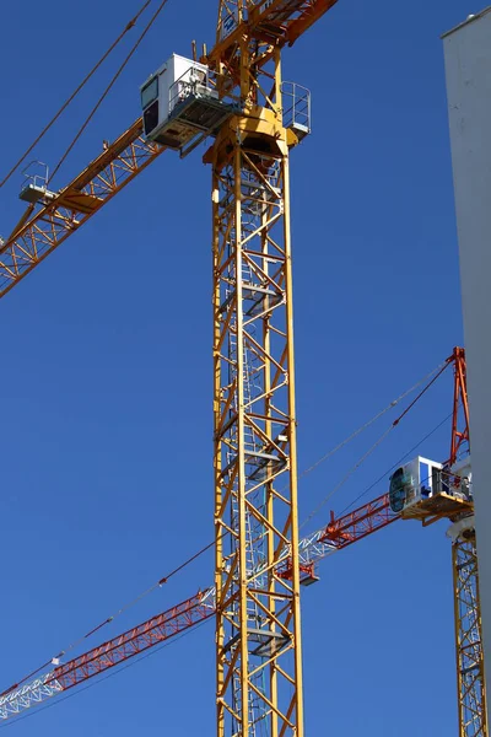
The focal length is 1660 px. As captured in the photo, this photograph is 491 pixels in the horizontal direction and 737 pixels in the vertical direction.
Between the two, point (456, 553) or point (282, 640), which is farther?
point (456, 553)

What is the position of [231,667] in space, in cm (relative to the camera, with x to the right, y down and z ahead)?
(-34, 713, 3966)

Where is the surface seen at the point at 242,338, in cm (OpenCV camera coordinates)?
(-8, -78, 4291)

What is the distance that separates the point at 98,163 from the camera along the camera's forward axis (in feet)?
195

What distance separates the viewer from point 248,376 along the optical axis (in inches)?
1698

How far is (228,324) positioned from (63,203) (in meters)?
19.5

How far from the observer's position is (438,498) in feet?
241

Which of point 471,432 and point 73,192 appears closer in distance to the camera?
point 471,432

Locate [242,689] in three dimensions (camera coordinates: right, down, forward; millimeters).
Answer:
(-72, 7515, 38906)

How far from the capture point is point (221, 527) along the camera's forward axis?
4191 cm

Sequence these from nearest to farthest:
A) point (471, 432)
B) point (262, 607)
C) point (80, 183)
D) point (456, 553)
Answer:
point (471, 432) → point (262, 607) → point (80, 183) → point (456, 553)

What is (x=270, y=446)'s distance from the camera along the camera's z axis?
4184cm

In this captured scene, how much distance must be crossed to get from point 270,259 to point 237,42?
645 cm

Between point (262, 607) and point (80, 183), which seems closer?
point (262, 607)

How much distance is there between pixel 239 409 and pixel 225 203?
21.9 ft

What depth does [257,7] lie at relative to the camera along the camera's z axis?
149 ft

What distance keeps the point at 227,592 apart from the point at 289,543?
6.40 feet

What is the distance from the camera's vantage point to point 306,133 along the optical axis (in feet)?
150

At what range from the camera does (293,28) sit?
46.0 m

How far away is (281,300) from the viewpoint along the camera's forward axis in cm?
4409

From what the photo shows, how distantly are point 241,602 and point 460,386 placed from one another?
3952cm

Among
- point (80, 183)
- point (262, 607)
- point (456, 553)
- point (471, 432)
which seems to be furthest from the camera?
point (456, 553)

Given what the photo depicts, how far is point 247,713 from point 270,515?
17.6 feet
